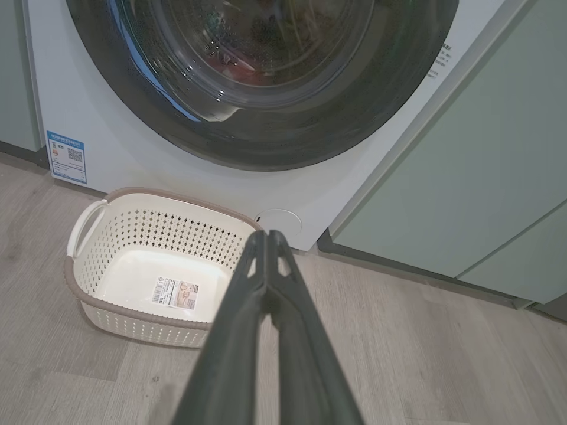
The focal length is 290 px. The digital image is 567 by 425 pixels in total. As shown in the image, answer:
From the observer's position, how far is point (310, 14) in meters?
0.388

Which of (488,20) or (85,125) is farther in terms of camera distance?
(85,125)

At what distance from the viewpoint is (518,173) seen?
57.2 cm

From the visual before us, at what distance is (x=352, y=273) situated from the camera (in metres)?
0.809

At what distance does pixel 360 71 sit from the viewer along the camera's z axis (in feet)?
1.325

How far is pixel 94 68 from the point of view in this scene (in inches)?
16.69

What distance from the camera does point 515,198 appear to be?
620 mm

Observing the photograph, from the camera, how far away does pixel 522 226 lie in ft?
2.265

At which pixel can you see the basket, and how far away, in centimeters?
(157, 230), 57.4 centimeters

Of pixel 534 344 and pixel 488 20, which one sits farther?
pixel 534 344

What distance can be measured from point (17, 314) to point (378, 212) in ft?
2.249

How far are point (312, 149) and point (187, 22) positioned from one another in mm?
263

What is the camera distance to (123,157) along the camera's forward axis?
548 millimetres

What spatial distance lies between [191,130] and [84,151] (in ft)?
0.809

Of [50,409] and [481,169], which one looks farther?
[481,169]

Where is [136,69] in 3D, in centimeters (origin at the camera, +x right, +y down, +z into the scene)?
(-21.4, -20.8, 40.6)

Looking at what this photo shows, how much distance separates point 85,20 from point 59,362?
49.0 cm

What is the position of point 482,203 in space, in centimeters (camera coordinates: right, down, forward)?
(42.7, -2.0, 62.9)
